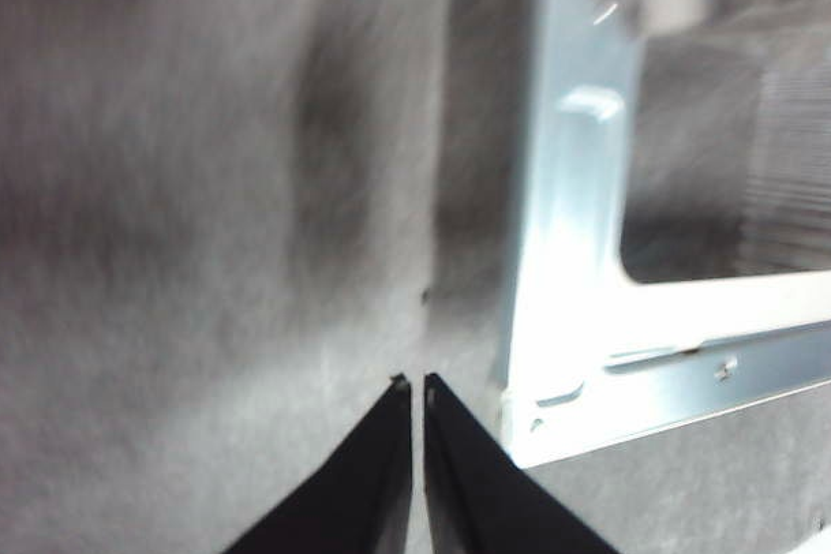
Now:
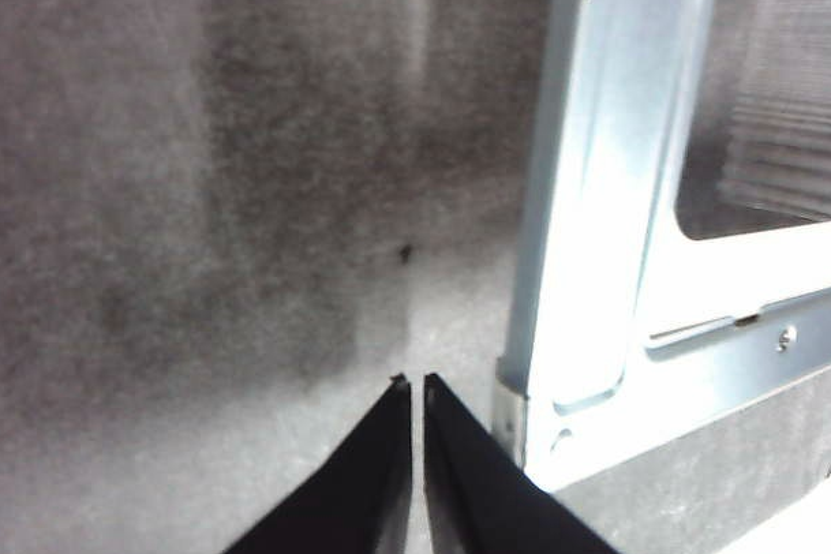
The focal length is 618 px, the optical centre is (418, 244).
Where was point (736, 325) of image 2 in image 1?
[680, 354]
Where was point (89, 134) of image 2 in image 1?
[220, 208]
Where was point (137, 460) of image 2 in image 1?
[231, 441]
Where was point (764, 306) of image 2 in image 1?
[704, 342]
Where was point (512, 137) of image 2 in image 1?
[504, 211]
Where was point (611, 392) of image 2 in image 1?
[576, 394]
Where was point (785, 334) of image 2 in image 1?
[724, 366]
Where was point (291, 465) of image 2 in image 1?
hidden
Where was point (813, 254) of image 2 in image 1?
[745, 302]
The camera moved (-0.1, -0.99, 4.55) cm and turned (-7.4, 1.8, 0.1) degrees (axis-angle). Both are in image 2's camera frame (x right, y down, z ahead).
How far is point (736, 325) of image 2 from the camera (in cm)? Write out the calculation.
Match in image 1: (680, 354)
Lens distortion: small
Without the rotation = (680, 354) rotated by (7.4, -1.8, -0.1) degrees = (654, 272)
Parallax in x = 654 - 736 = -82 px
Pixels from centre = 654 - 418 = 236 px
Depth = (focal length * move right - pixels from centre * move ahead) / parallax = (618 * (-0.1) - 236 * 4.55) / (-82) = (-61.8 - 1073.8) / (-82) = -1135.6 / (-82) = 13.8 cm
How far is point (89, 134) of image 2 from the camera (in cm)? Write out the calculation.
Match in image 1: (220, 208)
Lens distortion: small
Without the rotation = (220, 208) rotated by (7.4, -1.8, -0.1) degrees = (195, 126)
Parallax in x = 195 - 89 = 106 px
Pixels from centre = 195 - 418 = -223 px
Depth = (focal length * move right - pixels from centre * move ahead) / parallax = (618 * (-0.1) - (-223) * 4.55) / 106 = (-61.8 - (-1014.65)) / 106 = 952.85 / 106 = 9.0 cm
